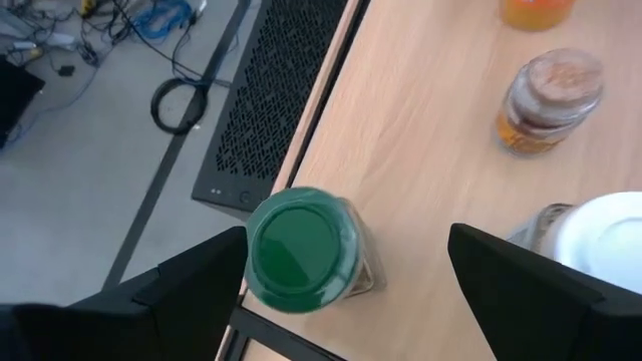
Question: Someone sees this photo reflected in a mirror. Which half, left or right, should they look at to find the lid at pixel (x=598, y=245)?
(A) left
(B) right
Answer: (A) left

Question: If crop_x is updated from the green-lidded spice jar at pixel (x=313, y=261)'s center x to the lid's center x, does the crop move toward the right or left?
(A) right
(B) left
Answer: (A) right

